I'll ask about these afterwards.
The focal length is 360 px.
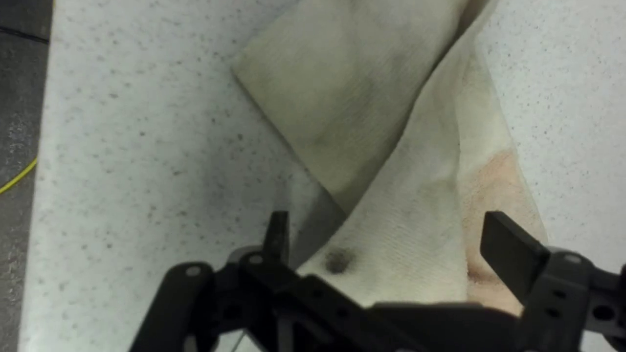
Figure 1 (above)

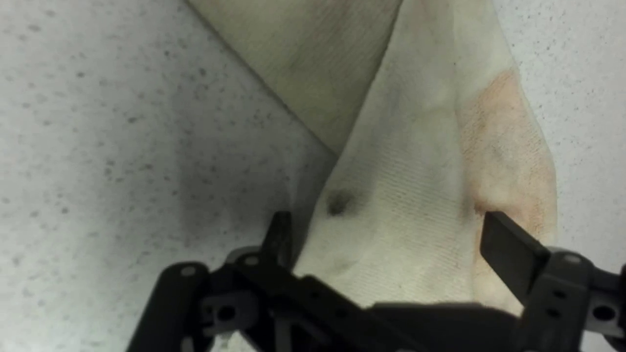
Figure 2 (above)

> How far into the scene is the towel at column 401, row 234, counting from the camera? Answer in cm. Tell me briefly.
Close to 18.3 cm.
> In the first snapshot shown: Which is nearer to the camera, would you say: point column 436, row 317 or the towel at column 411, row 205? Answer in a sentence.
Point column 436, row 317 is closest.
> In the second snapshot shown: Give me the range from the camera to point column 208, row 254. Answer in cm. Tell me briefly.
14.7 cm from the camera.
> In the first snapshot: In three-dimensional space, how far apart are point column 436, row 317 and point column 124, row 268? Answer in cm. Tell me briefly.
Somewhere around 11.9 cm.
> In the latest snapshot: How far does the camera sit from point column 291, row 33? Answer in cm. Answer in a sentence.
It's about 14.6 cm away.
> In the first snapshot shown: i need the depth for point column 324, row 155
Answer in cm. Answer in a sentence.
That's 17.2 cm.
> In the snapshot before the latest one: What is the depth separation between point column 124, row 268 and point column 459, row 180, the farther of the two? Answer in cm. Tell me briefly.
Looks like 6.8 cm.
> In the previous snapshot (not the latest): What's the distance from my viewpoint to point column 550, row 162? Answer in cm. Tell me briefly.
26.2 cm or so.
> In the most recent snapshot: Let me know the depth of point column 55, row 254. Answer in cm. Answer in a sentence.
I'd say 12.1 cm.
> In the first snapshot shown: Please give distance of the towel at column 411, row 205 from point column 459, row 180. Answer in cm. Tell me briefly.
approx 5.5 cm
